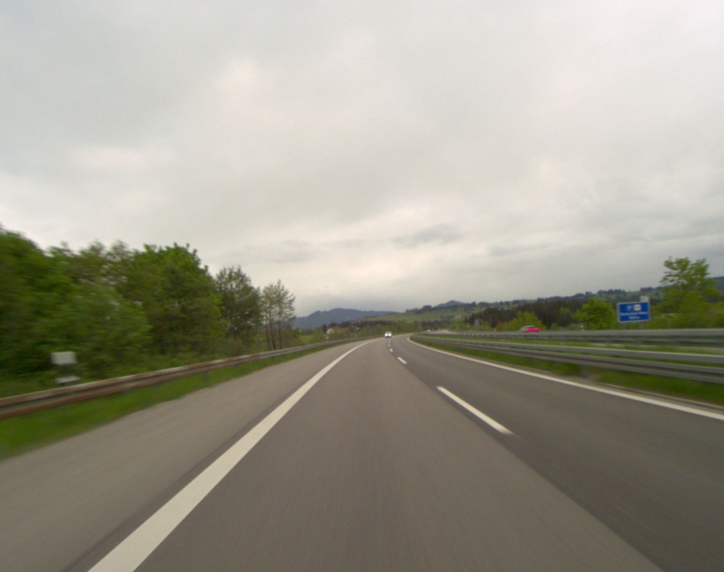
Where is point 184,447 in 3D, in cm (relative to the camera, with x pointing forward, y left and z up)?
(710, 274, -249)

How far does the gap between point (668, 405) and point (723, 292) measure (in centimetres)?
5711

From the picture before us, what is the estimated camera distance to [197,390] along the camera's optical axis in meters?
14.3

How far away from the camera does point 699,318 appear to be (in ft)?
158

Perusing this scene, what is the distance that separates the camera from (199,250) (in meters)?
36.3

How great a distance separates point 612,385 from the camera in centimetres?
1268

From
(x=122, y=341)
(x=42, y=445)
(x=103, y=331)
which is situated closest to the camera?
(x=42, y=445)

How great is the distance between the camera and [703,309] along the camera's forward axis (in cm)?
4844

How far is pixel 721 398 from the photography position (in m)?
9.00

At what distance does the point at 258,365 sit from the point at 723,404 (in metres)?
18.9

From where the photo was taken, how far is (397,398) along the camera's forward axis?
475 inches

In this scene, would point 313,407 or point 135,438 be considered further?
point 313,407

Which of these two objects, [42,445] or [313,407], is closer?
[42,445]

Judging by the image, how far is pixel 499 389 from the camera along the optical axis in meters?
13.5

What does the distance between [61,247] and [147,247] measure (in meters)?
11.4

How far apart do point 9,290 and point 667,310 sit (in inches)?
2553

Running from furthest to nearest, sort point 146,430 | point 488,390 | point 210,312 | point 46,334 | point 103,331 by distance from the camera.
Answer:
point 210,312, point 103,331, point 46,334, point 488,390, point 146,430

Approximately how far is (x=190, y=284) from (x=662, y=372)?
28827 millimetres

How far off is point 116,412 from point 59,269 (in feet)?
43.6

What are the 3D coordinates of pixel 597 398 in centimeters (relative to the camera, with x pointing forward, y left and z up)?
(1137, -560, -270)

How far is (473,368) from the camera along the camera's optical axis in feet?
71.7

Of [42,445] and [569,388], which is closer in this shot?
[42,445]

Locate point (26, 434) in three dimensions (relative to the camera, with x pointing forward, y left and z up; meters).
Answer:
(7.39, 5.39, -2.38)
